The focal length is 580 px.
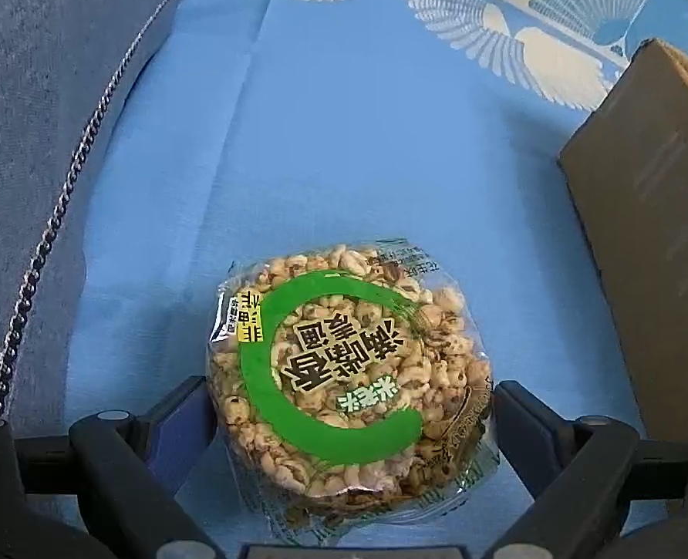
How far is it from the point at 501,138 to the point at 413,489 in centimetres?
34.1

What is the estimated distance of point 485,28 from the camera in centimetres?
54.4

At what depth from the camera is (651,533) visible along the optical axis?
0.061m

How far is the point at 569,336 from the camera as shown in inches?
11.84

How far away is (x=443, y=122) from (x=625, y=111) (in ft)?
0.433

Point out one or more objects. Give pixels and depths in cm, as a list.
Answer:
- round puffed-grain cake (345,376): 14.2 cm
- blue sheet (359,138): 34.4 cm

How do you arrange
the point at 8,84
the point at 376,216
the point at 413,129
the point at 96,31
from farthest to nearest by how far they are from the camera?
the point at 413,129 → the point at 376,216 → the point at 96,31 → the point at 8,84

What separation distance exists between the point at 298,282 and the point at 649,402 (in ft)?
0.751

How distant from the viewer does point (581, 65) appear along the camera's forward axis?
0.582 metres

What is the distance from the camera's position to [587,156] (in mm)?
391

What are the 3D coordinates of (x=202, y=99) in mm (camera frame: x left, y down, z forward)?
(84, -105, 318)

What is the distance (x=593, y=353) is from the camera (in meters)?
0.299

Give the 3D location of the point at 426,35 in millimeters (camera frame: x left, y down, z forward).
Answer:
(-76, -224, 490)

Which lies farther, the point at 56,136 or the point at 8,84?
the point at 56,136

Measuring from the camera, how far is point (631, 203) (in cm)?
33.3

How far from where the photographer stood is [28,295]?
0.158 meters

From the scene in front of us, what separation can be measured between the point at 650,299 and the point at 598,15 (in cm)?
44.2

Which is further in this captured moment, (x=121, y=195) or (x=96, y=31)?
(x=121, y=195)
